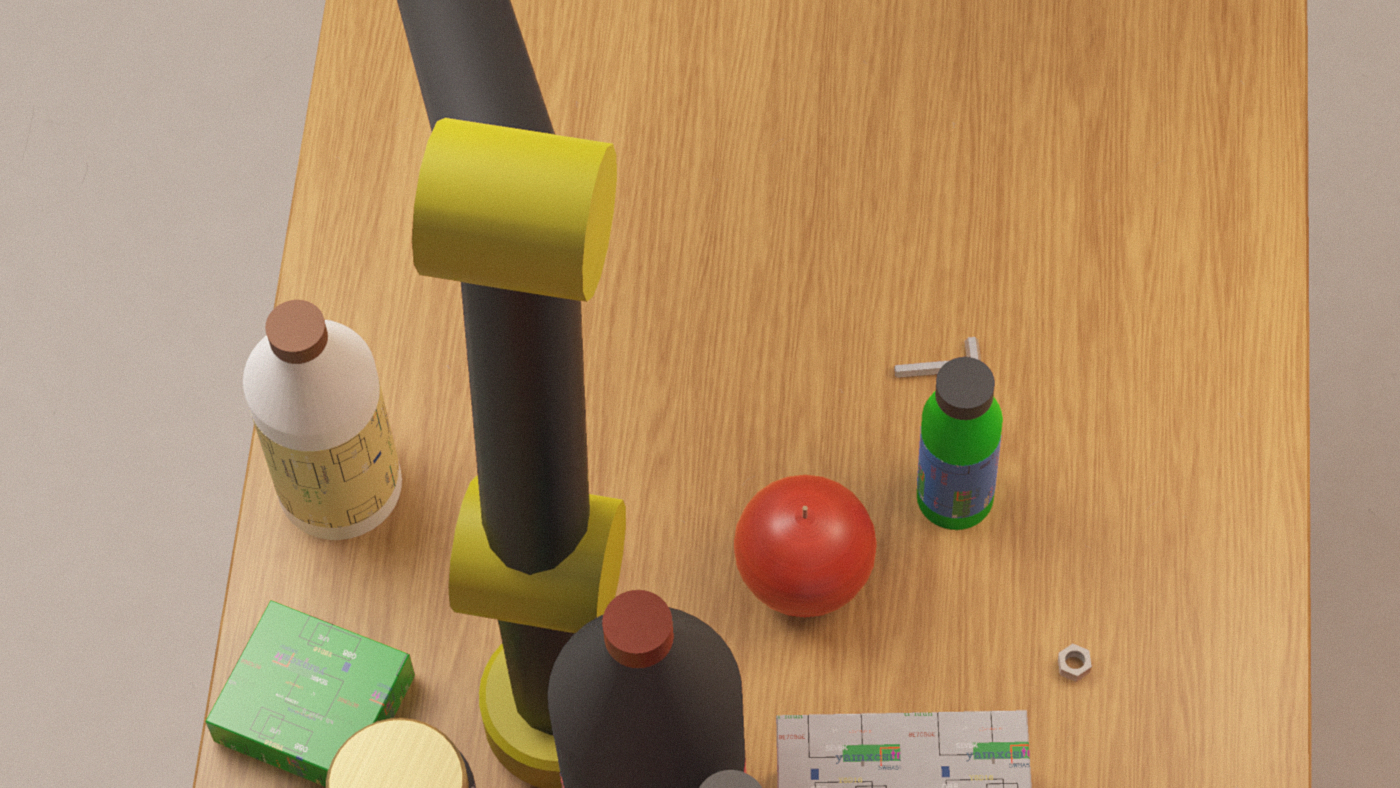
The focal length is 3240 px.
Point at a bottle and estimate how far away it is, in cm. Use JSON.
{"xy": [959, 446], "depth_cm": 166.9}
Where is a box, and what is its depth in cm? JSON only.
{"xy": [306, 691], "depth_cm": 168.6}
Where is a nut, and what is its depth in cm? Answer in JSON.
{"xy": [1077, 653], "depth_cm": 170.9}
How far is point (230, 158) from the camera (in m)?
2.649
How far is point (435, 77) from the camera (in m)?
1.404
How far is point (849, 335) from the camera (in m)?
1.811
